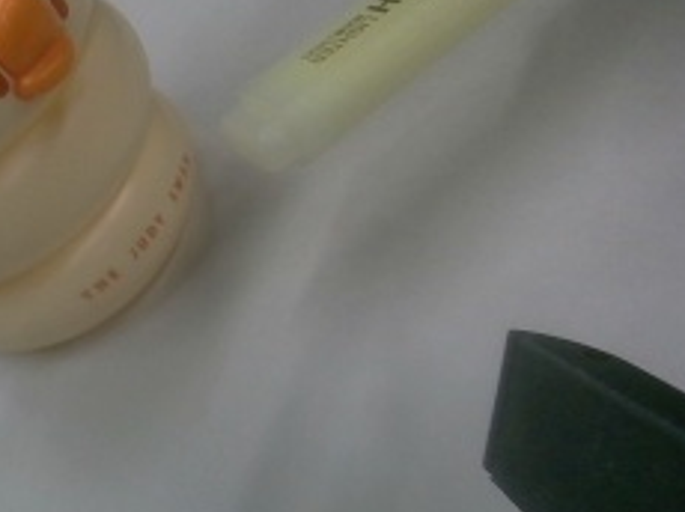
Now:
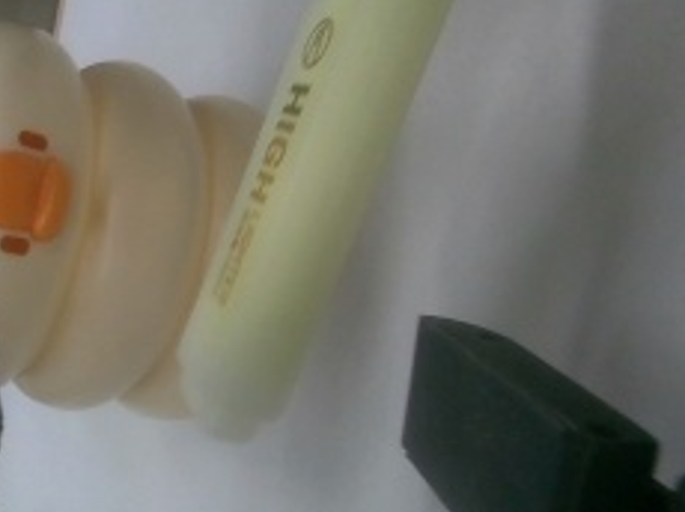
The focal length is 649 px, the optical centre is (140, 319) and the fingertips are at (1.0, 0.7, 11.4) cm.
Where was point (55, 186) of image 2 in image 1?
[61, 56]
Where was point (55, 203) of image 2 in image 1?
[51, 72]
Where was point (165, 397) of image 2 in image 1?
out of view
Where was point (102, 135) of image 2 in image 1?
[90, 42]
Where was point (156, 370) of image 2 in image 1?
[23, 276]
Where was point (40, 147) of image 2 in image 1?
[61, 14]
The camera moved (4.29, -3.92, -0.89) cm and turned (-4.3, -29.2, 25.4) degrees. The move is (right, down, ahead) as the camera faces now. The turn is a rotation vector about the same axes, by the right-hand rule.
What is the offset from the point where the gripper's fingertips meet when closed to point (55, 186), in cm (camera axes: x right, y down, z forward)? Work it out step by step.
Same point in image 1: (61, 56)
Lens distortion: small
Corrected for the turn = (61, 56) rotated by (4.3, 29.2, -25.4) degrees = (268, -21)
Shift in x = 268 - 55 = 213 px
Pixels from centre = 268 - 140 = 128 px
Depth = (focal length · move right - pixels from centre · move ahead) / shift = (649 · 4.29 - 128 · (-0.89)) / 213 = (2784.21 - (-113.92)) / 213 = 2898.13 / 213 = 13.6 cm
Right of the camera = (x - centre x) · depth / focal length = (55 - 140) · 13.6 / 649 = -1.8 cm
Down from the camera = (y - centre y) · depth / focal length = (186 - 319) · 13.6 / 649 = -2.8 cm
From the fingertips = (right, down, depth) - fingertips = (-1.8, -2.8, 13.6) - (1.0, 0.7, 11.4) = (-2.8, -3.5, 2.2) cm
Would the fingertips close on that exact spot? no
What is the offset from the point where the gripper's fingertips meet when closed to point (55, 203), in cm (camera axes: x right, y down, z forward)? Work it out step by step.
Same point in image 1: (51, 72)
Lens distortion: small
Corrected for the turn = (51, 72) rotated by (4.3, 29.2, -25.4) degrees = (266, 1)
Shift in x = 266 - 55 = 211 px
Pixels from centre = 266 - 140 = 126 px
Depth = (focal length · move right - pixels from centre · move ahead) / shift = (649 · 4.29 - 126 · (-0.89)) / 211 = (2784.21 - (-112.14)) / 211 = 2896.35 / 211 = 13.7 cm
Right of the camera = (x - centre x) · depth / focal length = (55 - 140) · 13.7 / 649 = -1.8 cm
Down from the camera = (y - centre y) · depth / focal length = (203 - 319) · 13.7 / 649 = -2.4 cm
From the fingertips = (right, down, depth) - fingertips = (-1.8, -2.4, 13.7) - (1.0, 0.7, 11.4) = (-2.8, -3.1, 2.3) cm
Would the fingertips close on that exact spot? no
